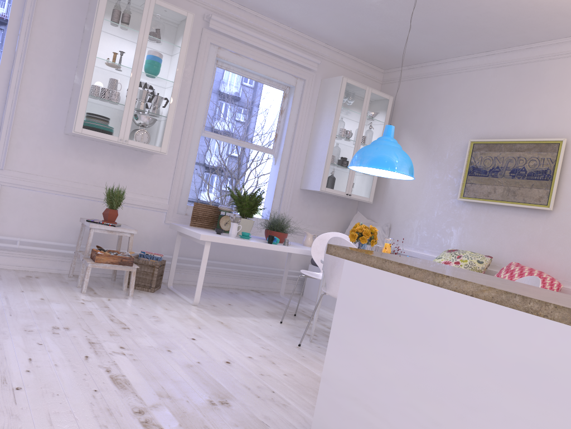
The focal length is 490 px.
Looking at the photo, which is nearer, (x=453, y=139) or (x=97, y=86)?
(x=97, y=86)

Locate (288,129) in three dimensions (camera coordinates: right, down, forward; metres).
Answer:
(0.04, -0.98, 5.71)

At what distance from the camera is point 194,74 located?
4967 millimetres

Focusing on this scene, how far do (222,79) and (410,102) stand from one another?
7.36 feet

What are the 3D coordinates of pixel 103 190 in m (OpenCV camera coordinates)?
(-1.70, -0.22, 4.63)

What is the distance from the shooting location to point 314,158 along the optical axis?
18.7ft

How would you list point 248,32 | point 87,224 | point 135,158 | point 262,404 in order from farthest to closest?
point 248,32
point 135,158
point 87,224
point 262,404

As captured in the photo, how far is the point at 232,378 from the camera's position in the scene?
269cm

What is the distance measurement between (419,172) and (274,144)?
66.4 inches

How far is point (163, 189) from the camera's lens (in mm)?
4943

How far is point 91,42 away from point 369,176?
10.9 ft

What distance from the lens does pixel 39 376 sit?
2.23 metres

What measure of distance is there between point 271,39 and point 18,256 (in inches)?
128

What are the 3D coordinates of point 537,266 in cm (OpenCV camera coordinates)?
(221, 45, 434)

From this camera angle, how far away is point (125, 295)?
4.09m

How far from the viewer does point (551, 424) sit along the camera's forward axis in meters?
1.31

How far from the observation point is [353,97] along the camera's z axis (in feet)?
18.5

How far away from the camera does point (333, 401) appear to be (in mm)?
2000

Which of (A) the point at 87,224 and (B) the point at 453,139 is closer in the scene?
(A) the point at 87,224

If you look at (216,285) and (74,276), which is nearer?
(74,276)

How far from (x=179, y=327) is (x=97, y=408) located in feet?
4.69

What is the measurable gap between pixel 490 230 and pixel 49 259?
411 centimetres

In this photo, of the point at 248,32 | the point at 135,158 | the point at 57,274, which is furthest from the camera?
the point at 248,32
